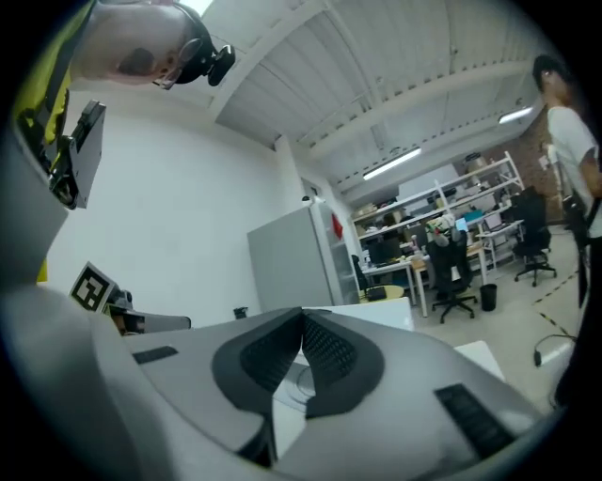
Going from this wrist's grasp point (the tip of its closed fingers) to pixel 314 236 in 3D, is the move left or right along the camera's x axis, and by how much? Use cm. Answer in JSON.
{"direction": "right", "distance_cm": 7.1}

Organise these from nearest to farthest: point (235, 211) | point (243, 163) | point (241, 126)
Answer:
1. point (235, 211)
2. point (243, 163)
3. point (241, 126)

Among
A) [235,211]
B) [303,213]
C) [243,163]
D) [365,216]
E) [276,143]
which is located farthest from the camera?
[365,216]

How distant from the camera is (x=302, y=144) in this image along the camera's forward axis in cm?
199.2

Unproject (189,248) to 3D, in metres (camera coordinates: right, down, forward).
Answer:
(-0.660, 0.061, 0.708)

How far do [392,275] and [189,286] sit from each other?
341.1cm

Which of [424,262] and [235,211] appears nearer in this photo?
[235,211]

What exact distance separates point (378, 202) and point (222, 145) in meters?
4.347

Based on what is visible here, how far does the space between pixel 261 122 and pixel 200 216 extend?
4.731 ft

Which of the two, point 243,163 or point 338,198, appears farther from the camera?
point 338,198

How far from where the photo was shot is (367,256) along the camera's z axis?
2874mm

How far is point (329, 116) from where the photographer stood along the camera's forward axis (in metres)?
1.535

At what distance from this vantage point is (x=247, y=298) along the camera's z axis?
88.3 centimetres

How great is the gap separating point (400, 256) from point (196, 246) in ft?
9.605

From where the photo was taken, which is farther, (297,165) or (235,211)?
(297,165)

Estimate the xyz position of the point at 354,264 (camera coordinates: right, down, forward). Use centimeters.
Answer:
(86.1, 43.4, 223.2)

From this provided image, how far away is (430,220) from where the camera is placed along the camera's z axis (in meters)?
2.164

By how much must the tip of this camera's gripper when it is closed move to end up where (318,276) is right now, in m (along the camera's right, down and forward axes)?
(0.089, 0.138, 0.577)

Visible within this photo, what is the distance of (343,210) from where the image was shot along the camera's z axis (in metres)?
3.166

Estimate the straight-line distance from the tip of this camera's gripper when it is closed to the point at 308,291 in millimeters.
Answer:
643

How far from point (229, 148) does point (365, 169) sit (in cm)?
301.0

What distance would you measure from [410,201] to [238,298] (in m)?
3.340

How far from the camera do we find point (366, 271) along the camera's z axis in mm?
2509

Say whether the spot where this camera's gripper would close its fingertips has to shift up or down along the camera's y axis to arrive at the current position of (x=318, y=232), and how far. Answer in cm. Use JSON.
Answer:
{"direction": "up", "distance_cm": 8.0}

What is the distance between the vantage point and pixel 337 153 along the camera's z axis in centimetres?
236.7

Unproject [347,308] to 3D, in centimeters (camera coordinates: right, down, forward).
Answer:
(15.0, 23.2, 42.6)

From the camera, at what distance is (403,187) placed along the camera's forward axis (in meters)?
3.355
